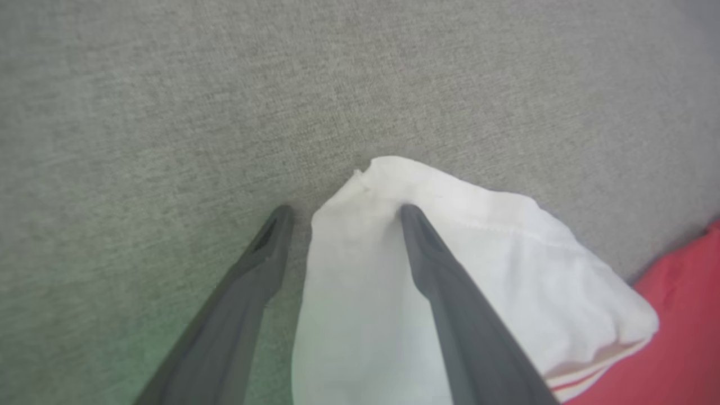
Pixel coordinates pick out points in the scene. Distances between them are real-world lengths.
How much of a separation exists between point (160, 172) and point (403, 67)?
9.7cm

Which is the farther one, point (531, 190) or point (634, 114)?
point (634, 114)

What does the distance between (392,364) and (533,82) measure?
0.462 ft

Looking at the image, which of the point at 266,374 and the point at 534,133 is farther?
the point at 534,133

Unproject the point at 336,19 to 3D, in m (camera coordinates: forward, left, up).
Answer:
(0.108, 0.008, 0.067)

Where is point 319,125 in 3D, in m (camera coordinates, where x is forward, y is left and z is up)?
(0.103, 0.014, 0.025)

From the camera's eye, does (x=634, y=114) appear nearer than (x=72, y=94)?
No

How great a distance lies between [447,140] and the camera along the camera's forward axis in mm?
117

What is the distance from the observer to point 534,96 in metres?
0.131

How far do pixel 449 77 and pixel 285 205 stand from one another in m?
0.087

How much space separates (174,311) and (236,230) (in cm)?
3.2

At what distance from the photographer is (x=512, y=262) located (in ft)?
0.402

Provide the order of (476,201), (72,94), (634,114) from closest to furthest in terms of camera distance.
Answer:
(72,94) < (476,201) < (634,114)

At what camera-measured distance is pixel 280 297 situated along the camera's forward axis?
9.8 cm

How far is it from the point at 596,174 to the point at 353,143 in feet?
0.431

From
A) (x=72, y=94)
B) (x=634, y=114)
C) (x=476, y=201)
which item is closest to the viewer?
(x=72, y=94)

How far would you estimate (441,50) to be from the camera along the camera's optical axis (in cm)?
11.9

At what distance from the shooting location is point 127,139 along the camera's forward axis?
88 millimetres

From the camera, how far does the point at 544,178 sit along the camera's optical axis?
0.131 m

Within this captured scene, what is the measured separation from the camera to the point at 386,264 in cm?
10.8

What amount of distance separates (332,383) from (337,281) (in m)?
0.038

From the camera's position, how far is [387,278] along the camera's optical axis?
109 millimetres

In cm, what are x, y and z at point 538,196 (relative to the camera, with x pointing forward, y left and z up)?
(13.0, -8.5, -0.2)
